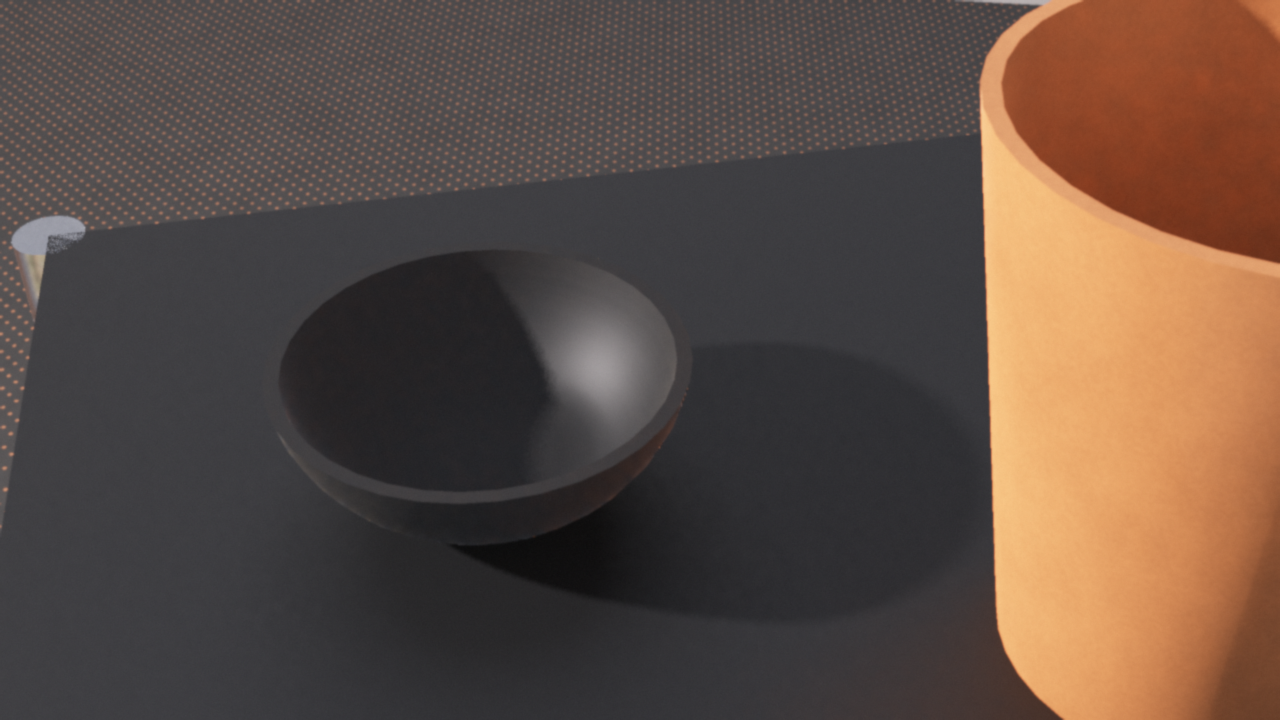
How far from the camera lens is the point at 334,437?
1.122ft

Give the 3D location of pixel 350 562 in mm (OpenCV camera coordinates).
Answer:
(-55, 38, 329)

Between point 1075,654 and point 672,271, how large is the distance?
153 millimetres

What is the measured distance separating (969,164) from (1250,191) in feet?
0.475

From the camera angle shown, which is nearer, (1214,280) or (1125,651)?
(1214,280)

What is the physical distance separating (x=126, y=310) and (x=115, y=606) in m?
0.096

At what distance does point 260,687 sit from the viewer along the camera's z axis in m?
0.305

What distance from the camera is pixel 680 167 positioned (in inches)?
17.40

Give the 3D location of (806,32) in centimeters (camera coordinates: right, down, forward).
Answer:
(26.0, -51.2, 272.6)

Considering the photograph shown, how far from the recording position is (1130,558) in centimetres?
26.0

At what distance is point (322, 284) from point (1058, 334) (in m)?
0.206

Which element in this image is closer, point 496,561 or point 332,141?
point 496,561

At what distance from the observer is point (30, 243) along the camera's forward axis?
0.419 meters

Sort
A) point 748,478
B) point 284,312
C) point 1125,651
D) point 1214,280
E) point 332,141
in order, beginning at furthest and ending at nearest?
point 332,141 → point 284,312 → point 748,478 → point 1125,651 → point 1214,280

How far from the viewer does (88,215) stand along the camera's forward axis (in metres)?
2.335

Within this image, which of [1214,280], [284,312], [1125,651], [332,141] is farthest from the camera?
[332,141]

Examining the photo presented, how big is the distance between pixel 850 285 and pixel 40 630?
0.189 meters

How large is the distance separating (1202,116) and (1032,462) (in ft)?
0.234

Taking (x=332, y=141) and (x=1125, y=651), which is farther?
(x=332, y=141)

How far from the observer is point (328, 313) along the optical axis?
13.78 inches

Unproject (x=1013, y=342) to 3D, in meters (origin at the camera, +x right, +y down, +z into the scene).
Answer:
(0.056, -0.003, 0.259)

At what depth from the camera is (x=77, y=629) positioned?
12.47 inches

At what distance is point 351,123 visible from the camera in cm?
252.1
